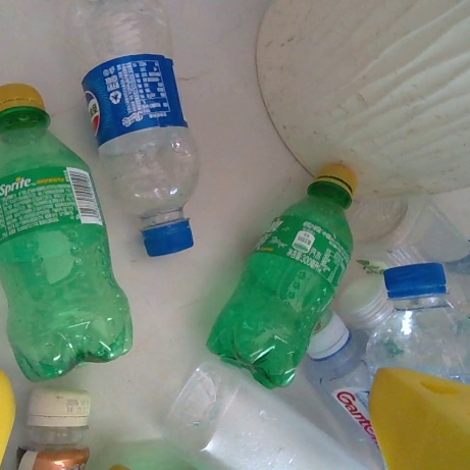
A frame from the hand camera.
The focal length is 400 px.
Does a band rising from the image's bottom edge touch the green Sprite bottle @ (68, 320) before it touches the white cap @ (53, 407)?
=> no
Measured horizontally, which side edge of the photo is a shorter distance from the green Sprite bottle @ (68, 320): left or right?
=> left
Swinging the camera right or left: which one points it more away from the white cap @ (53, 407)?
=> right
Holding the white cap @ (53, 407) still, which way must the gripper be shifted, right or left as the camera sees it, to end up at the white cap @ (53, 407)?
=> left
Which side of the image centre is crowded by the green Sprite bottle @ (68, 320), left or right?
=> left
